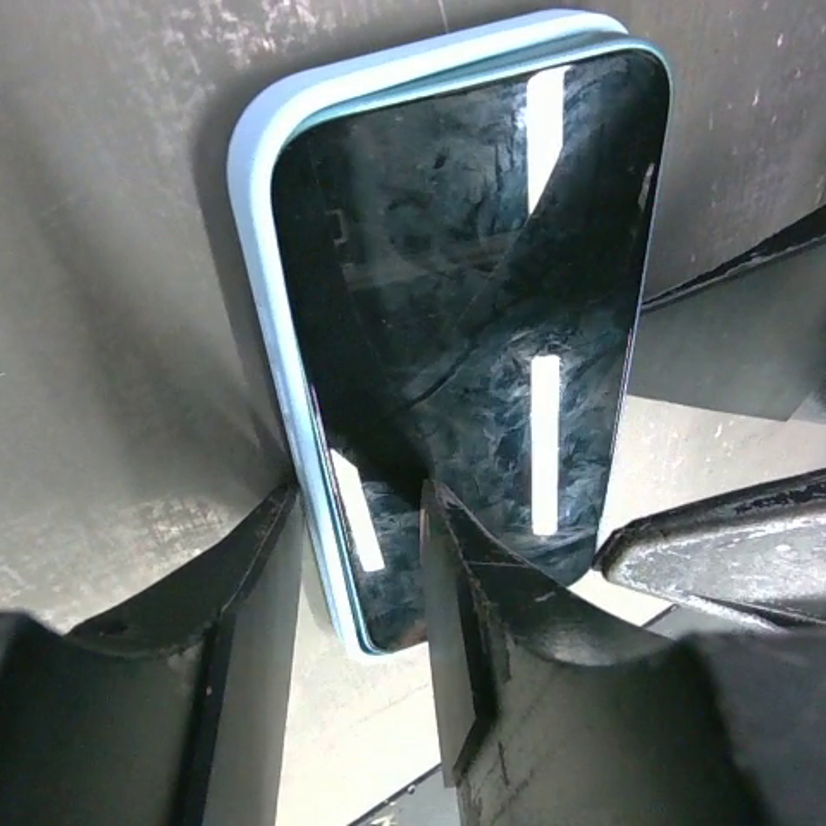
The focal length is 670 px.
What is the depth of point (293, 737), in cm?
9.9
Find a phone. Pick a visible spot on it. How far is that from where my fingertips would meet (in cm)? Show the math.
Where the fingertips would meet: pixel (359, 500), depth ≈ 14.9 cm
Phone: pixel (443, 197), depth ≈ 11.0 cm
Forward = object depth - fingertip depth = 11.0 - 14.9 = -3.9 cm
Right of the fingertips ≈ 1.4 cm
Down from the fingertips ≈ -5.5 cm
Total distance = √(forward² + right² + down²) = √((-3.9)² + 1.4² + (-5.5)²) = 6.9 cm
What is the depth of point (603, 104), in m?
0.109
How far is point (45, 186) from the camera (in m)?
0.093
